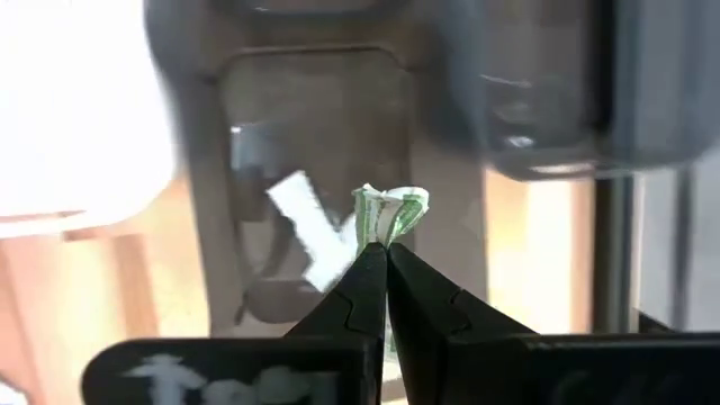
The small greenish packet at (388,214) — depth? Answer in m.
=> 0.115
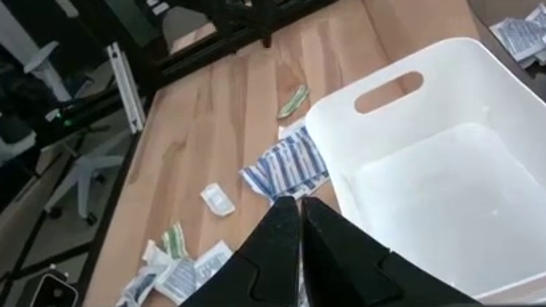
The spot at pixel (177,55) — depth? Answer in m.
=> 0.775
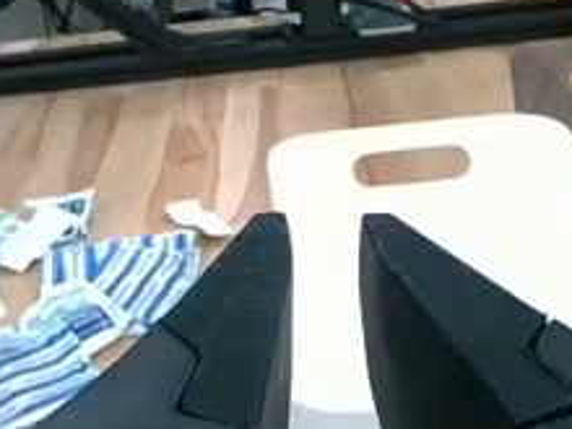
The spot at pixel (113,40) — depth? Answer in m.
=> 0.801
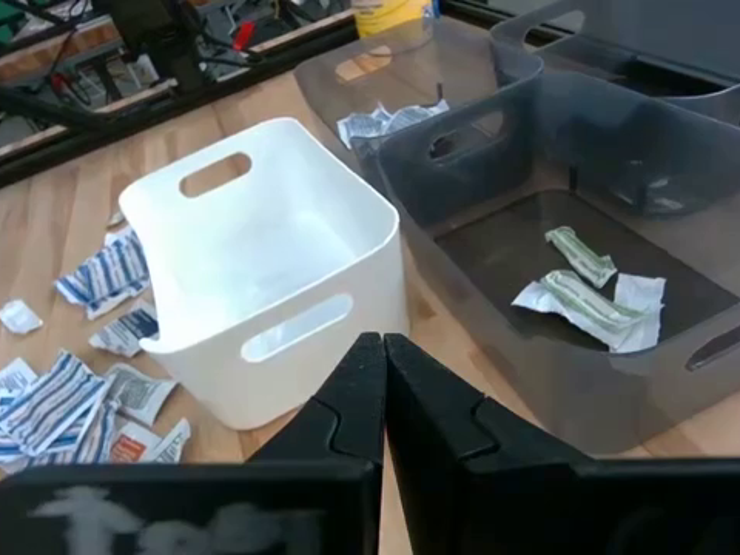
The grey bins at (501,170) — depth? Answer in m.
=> 0.341
